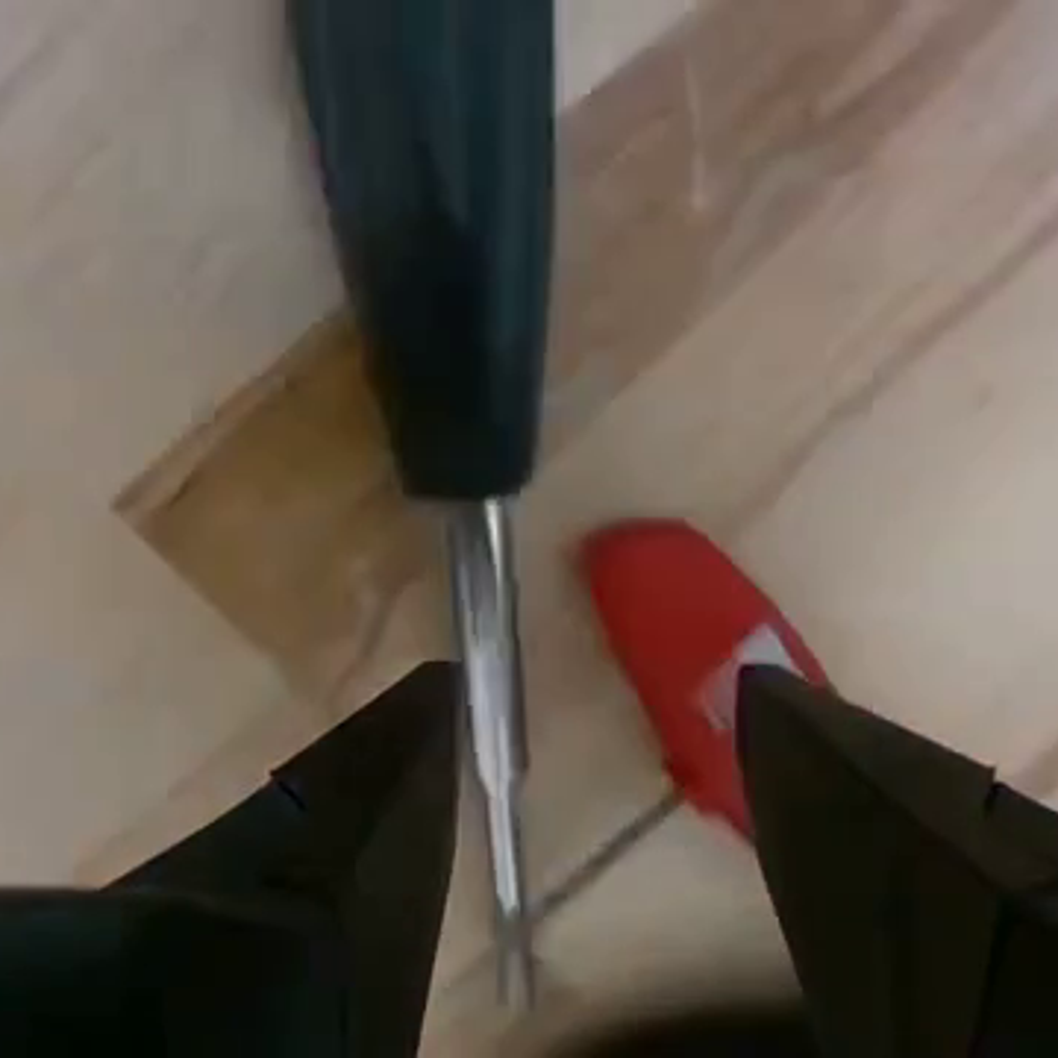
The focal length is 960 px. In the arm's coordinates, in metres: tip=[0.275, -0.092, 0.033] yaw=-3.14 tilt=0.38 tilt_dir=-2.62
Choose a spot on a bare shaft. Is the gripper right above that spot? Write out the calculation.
Bare shaft: pixel (489, 662)
Spot straight below the gripper: (509, 643)
Gap right in the image ≈ -0.003 m
Gap up in the image ≈ -0.002 m
Image right, in the arm's axes = (cos(yaw), sin(yaw)) = (cos(-3.14), sin(-3.14)) = (-1.000, -0.002)
Image up, in the arm's axes = (-sin(yaw), cos(yaw)) = (0.002, -1.000)
Move = gap right × image right + gap up × image up = -0.003 × (-1.000, -0.002) + (-0.002) × (0.002, -1.000) = (0.003, 0.002) m
Target = tip + move = (0.275, -0.092) + (0.003, 0.002) = (0.278, -0.090) m
Distance to move = √(0.003² + 0.002²) = 0.004 m
Lined up (within 0.02 m)? 0.004 < 0.02, so yes
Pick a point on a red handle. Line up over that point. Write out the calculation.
Red handle: pixel (689, 630)
Spot straight below the gripper: (509, 643)
Gap right in the image ≈ 0.022 m
Gap up in the image ≈ 0.004 m
Image right, in the arm's axes = (cos(yaw), sin(yaw)) = (cos(-3.14), sin(-3.14)) = (-1.000, -0.002)
Image up, in the arm's axes = (-sin(yaw), cos(yaw)) = (0.002, -1.000)
Move = gap right × image right + gap up × image up = 0.022 × (-1.000, -0.002) + 0.004 × (0.002, -1.000) = (-0.022, -0.004) m
Target = tip + move = (0.275, -0.092) + (-0.022, -0.004) = (0.253, -0.096) m
Distance to move = √((-0.022)² + (-0.004)²) = 0.022 m
Lined up already (within 0.02 m)? 0.022 ≥ 0.02, so no
